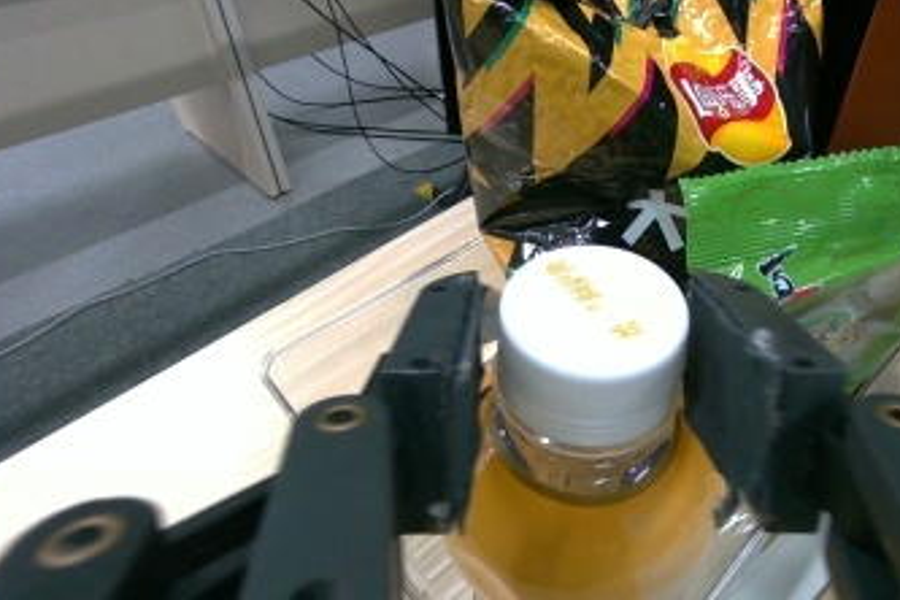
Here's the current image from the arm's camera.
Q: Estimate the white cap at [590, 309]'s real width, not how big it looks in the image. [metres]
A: About 0.023 m.
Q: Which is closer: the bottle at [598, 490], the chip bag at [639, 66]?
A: The bottle, by the look of it.
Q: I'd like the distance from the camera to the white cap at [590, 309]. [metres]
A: Approximately 0.078 m.
